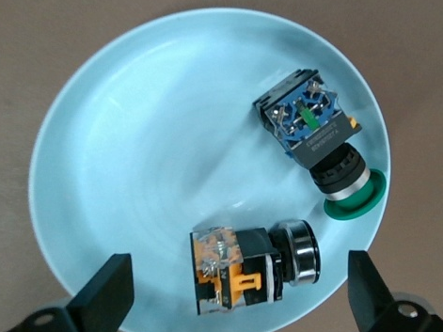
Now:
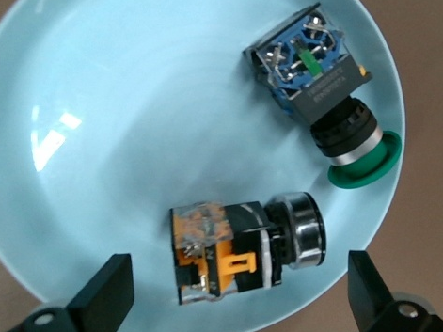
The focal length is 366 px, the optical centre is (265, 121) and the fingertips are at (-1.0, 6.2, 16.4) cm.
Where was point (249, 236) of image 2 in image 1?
[256, 260]
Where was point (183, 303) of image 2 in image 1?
[201, 313]
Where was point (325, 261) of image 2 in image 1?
[320, 280]
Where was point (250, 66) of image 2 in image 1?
[259, 116]
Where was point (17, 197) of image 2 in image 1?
[67, 220]
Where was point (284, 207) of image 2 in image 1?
[285, 234]
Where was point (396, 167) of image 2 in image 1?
[382, 201]
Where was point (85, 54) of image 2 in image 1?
[123, 107]
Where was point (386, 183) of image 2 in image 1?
[373, 215]
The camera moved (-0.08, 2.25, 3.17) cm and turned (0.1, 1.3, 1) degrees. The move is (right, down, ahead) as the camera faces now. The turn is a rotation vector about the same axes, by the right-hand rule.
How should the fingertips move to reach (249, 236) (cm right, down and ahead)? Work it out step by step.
Match in image 1: (256, 260)
Lens distortion: small
With the camera's turn undone = (256, 260) rotated by (-0.1, -1.3, -1) degrees = (250, 261)
Parallax in y = 261 - 236 = 25 px
Pixels from centre = 261 - 121 = 140 px
Depth = (focal length * move down - pixels from centre * move ahead) / parallax = (366 * 2.25 - 140 * 3.17) / 25 = (823.5 - 443.8) / 25 = 379.7 / 25 = 15.2 cm
Right of the camera = (x - centre x) * depth / focal length = (249 - 265) * 15.2 / 366 = -0.7 cm
Down from the camera = (y - centre y) * depth / focal length = (236 - 121) * 15.2 / 366 = 4.8 cm
From the fingertips = (right, down, depth) - fingertips = (-0.7, 4.8, 15.2) - (-1.0, 6.2, 16.4) = (0.3, -1.4, -1.2) cm
Would the fingertips close on that exact spot? maybe
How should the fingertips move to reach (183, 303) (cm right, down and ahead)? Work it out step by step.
Match in image 1: (201, 313)
Lens distortion: small
With the camera's turn undone = (201, 313) rotated by (-0.1, -1.3, -1) degrees = (196, 316)
Parallax in x = 196 - 183 = 13 px
Pixels from centre = 196 - 265 = -69 px
Depth = (focal length * move right - pixels from centre * move ahead) / parallax = (366 * (-0.08) - (-69) * 3.17) / 13 = (-29.28 - (-218.73)) / 13 = 189.45 / 13 = 14.6 cm
Right of the camera = (x - centre x) * depth / focal length = (183 - 265) * 14.6 / 366 = -3.3 cm
Down from the camera = (y - centre y) * depth / focal length = (303 - 121) * 14.6 / 366 = 7.3 cm
From the fingertips = (right, down, depth) - fingertips = (-3.3, 7.3, 14.6) - (-1.0, 6.2, 16.4) = (-2.3, 1.1, -1.8) cm
Would the fingertips close on that exact spot? maybe
